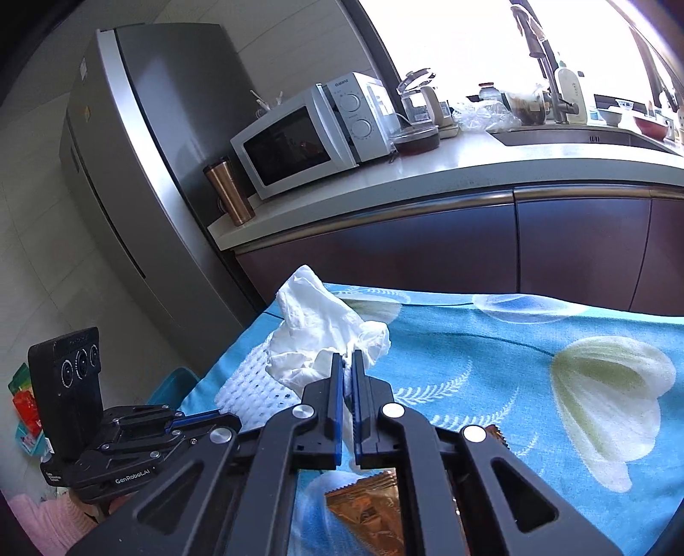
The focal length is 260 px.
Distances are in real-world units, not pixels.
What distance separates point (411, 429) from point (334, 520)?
148 mm

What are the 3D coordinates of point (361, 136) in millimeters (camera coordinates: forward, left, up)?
(569, -45, 400)

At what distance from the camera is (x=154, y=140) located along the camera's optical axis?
1.658 ft

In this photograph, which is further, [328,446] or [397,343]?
[397,343]

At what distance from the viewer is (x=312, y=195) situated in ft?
1.914

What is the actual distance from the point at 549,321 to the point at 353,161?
1.918 feet

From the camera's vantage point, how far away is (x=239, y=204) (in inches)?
26.03

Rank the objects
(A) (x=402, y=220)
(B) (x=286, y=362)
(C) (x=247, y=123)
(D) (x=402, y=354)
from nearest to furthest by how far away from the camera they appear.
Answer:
(B) (x=286, y=362), (D) (x=402, y=354), (A) (x=402, y=220), (C) (x=247, y=123)

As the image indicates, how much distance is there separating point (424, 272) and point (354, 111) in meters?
0.430

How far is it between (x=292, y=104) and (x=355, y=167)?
0.824 feet

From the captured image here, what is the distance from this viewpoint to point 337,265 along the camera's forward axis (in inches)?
23.94

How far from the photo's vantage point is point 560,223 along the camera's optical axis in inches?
13.40

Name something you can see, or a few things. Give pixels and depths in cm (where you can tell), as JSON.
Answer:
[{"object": "crumpled white tissue", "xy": [319, 338], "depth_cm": 15.3}, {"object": "foam net", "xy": [252, 394]}, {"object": "steel fridge", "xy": [128, 171]}]

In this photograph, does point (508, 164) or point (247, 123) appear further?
point (247, 123)

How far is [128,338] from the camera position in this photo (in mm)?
1122

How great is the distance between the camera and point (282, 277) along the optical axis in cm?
70.7

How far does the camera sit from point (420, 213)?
1.479 feet

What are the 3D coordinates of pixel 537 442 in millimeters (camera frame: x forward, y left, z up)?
(125, -136, -102)
